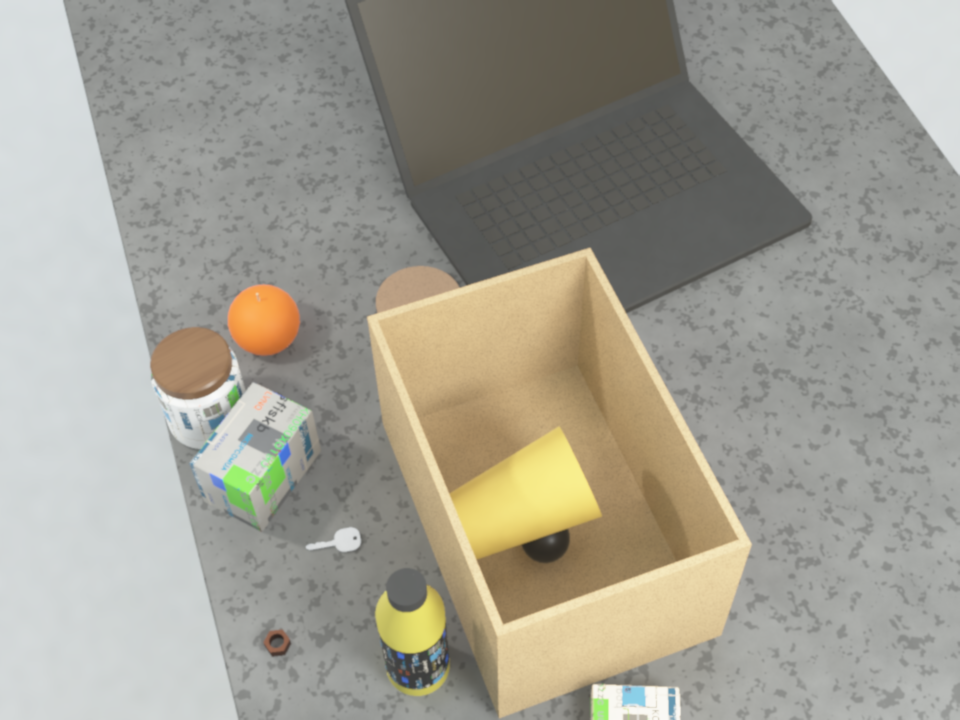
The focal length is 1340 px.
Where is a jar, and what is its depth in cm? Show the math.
Position in the image: (195, 382)
Edge pixels: (177, 330), (216, 427)
Apparent size = sqrt((216 - 177)^2 + (427 - 330)^2) = 105 px
Real size: about 9.3 cm
Distance from the camera = focal length * real size / apparent size = 1340 * 9.3 / 105 = 118.7 cm
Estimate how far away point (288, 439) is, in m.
1.158
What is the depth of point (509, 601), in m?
1.143
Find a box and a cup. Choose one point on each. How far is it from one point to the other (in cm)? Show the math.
Box: at (256, 456), depth: about 114.9 cm
Cup: at (525, 497), depth: about 107.9 cm
Gap in the image plane: about 23.0 cm
Depth gap = 114.9 - 107.9 = 7.0 cm
Straight-line distance = sqrt(gap in the image plane^2 + depth gap^2) = sqrt(23.0^2 + 7.0^2) = 24.0 cm
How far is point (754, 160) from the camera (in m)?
1.409
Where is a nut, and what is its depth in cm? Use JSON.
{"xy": [274, 636], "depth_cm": 112.6}
